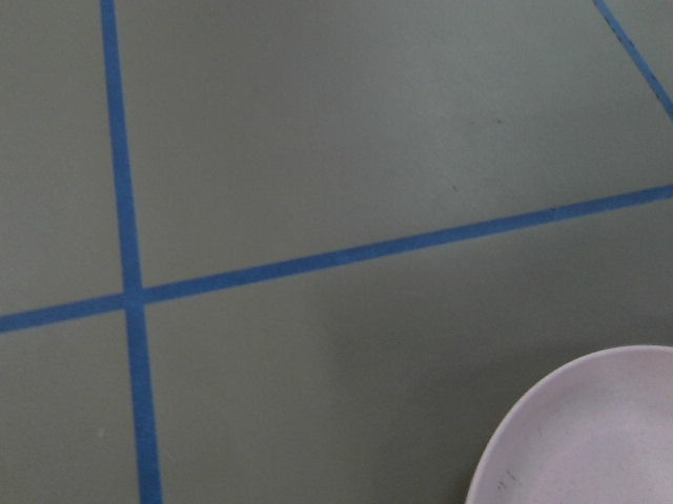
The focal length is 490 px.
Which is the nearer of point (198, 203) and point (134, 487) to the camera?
point (134, 487)

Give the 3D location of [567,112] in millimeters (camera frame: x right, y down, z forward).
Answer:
(171, -106, 363)

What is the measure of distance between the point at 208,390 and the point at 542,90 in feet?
1.041

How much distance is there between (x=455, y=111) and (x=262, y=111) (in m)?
0.138

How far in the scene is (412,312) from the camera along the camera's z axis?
0.286 metres

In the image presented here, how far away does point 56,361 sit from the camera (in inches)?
10.04

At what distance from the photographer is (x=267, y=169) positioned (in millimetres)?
317

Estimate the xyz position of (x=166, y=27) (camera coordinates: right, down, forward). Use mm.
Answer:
(-126, -168, 361)

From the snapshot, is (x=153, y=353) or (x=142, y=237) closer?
(x=153, y=353)

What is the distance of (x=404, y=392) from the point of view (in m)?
0.266

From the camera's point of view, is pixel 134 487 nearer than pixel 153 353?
Yes

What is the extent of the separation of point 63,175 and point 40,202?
0.070ft

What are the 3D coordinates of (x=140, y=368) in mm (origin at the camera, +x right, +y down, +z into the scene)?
(-104, 60, 258)

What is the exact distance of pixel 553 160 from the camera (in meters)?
0.343

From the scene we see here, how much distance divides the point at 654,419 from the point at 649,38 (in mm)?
322

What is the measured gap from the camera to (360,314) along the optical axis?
28.2 cm

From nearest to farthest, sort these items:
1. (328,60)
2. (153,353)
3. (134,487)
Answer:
(134,487) → (153,353) → (328,60)

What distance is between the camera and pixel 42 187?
11.67 inches

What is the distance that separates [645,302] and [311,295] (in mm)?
207

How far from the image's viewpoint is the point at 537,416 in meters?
0.245

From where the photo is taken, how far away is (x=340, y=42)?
0.371 m

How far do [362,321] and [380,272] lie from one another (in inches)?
1.31

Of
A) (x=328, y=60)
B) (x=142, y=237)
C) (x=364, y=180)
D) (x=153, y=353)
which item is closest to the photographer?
(x=153, y=353)
